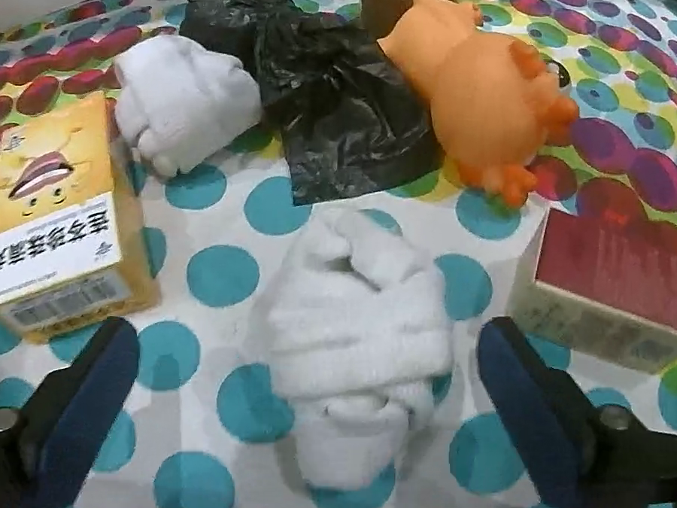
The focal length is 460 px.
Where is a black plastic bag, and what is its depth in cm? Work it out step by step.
Position in the image: (355, 130)
Endpoints: (265, 112), (373, 40)
Apparent span = √((373 - 265)² + (112 - 40)²) = 130 px
Physical span ≈ 4.8 cm
Depth = focal length · physical span / apparent span = 460 · 4.8 / 130 = 17.0 cm
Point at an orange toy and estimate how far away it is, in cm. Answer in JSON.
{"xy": [493, 96], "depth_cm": 13.5}
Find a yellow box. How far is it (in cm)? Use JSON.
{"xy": [67, 263], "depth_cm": 12.4}
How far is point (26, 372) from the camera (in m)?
0.13
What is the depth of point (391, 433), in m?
0.10
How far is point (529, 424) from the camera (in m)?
0.08
